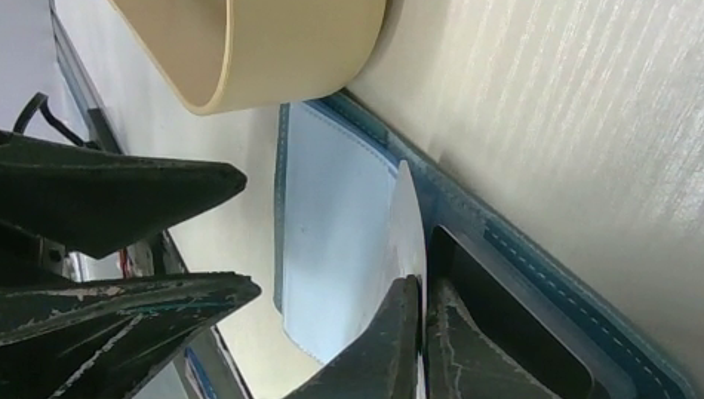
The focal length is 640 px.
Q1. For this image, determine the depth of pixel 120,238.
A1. 0.261 m.

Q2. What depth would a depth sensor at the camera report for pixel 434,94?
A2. 0.151 m.

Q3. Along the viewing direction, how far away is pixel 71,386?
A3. 0.220 m.

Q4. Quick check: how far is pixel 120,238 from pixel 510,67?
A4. 0.185 m.

